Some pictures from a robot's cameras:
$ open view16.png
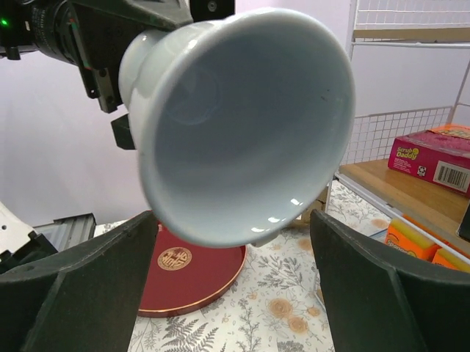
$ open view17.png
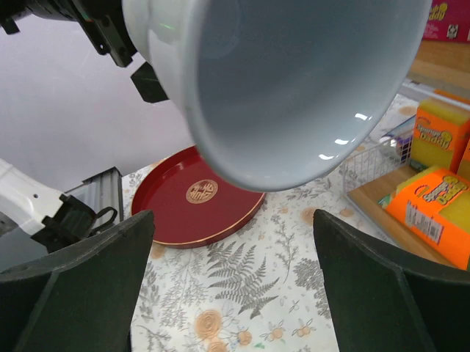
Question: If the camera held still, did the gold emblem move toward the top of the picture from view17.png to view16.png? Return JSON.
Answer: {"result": "no"}

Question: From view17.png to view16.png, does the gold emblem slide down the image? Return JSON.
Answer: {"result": "yes"}

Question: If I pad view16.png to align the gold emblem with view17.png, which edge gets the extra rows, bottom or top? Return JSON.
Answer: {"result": "bottom"}

